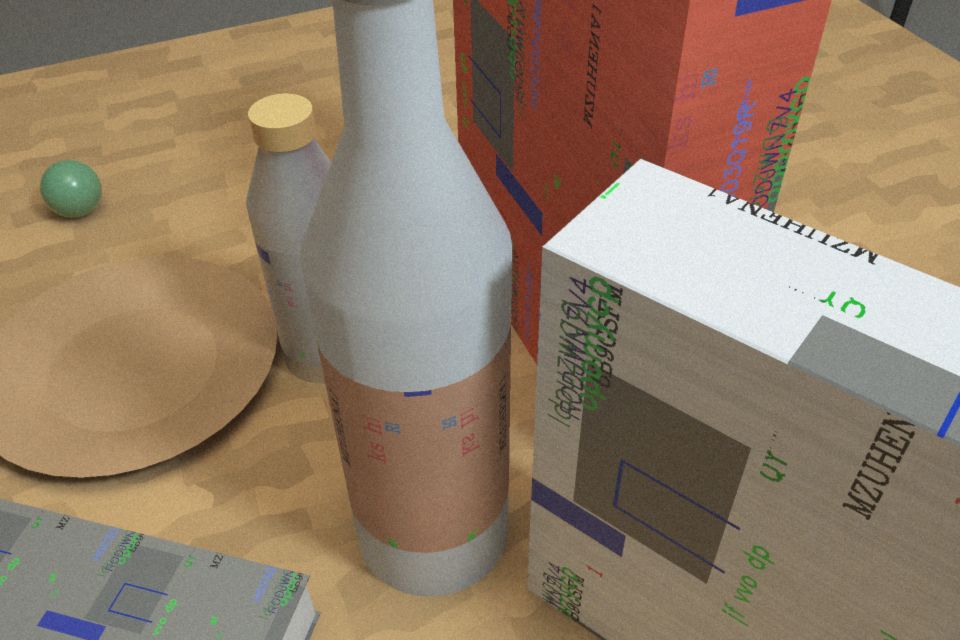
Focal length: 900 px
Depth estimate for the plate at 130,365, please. About 532 mm
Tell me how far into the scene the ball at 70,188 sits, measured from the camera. About 611 mm
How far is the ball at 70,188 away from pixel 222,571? About 333 mm
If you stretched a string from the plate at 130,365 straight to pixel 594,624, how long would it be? About 307 mm
